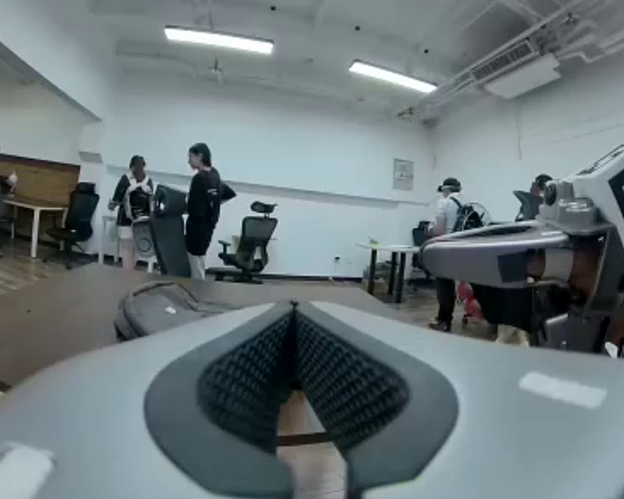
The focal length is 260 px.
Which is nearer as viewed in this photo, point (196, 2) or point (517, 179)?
point (196, 2)

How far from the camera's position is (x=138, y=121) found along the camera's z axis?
9.654 feet

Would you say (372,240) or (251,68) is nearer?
(251,68)

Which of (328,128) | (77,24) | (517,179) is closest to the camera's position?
(77,24)

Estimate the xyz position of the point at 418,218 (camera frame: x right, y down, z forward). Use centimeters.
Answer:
(192.1, -49.5, 450.0)

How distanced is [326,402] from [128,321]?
46.8 cm

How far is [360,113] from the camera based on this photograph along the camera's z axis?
3.864 metres

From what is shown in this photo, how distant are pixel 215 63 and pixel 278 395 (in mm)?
3708

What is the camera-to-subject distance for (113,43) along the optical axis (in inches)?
85.87

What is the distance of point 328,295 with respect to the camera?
40.02 inches

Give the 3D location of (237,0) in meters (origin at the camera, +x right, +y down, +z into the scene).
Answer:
(-0.780, -2.625, 1.850)

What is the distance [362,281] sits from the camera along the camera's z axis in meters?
4.350

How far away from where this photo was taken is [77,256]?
9.572 ft

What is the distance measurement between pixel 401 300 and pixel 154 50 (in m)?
4.942

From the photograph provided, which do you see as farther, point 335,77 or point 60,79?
point 335,77

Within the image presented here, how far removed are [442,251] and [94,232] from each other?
13.792 ft

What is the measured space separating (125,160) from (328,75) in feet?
10.979

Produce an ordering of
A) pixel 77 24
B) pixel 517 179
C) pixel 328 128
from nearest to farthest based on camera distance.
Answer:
1. pixel 77 24
2. pixel 517 179
3. pixel 328 128

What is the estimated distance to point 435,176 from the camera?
438.1 cm

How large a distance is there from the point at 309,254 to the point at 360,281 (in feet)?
3.316

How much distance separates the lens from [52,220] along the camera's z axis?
104.71 inches

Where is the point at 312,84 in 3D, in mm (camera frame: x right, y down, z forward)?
(46, -2432, 3286)

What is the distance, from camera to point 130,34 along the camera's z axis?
2129 mm
